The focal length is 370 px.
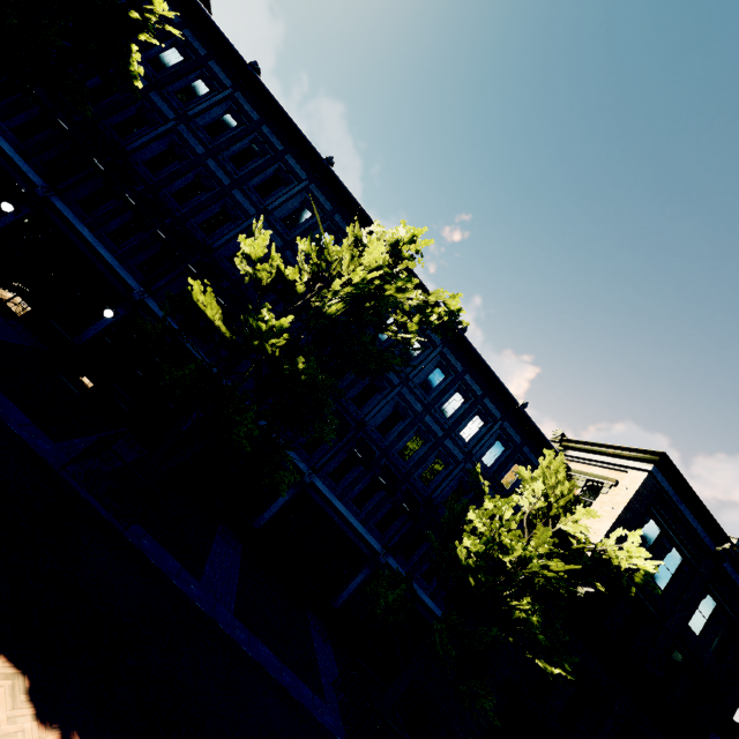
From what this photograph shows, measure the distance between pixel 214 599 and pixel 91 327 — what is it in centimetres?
1120

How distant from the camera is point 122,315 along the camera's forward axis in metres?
14.6

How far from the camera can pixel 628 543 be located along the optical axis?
10078 mm

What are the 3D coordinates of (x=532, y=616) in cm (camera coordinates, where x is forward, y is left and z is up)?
(1116, -493, -744)

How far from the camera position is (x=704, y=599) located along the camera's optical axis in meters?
17.0

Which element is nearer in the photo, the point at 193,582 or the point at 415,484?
the point at 193,582

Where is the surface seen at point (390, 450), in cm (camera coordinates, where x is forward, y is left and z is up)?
(1722, -100, -379)

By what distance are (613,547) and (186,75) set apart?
78.1ft

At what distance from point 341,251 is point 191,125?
10245 mm

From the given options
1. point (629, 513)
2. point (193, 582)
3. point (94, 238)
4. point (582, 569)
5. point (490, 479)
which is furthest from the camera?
point (490, 479)

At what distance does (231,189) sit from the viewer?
16.1 metres

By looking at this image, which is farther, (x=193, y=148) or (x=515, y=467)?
(x=515, y=467)

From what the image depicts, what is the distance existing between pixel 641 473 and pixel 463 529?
10119mm

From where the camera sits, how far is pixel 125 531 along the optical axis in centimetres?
855

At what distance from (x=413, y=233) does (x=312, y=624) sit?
47.7 feet

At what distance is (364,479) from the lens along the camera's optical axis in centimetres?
1697

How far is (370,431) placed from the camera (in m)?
17.2

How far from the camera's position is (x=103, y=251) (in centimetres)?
1444

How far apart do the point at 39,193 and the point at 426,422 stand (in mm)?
18075

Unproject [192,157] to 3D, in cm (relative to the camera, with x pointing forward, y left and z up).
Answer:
(1591, 763, 913)

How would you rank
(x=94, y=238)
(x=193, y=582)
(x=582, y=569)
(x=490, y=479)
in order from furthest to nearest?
(x=490, y=479) > (x=94, y=238) > (x=582, y=569) > (x=193, y=582)

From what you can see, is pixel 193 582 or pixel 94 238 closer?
pixel 193 582

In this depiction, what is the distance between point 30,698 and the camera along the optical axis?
453cm
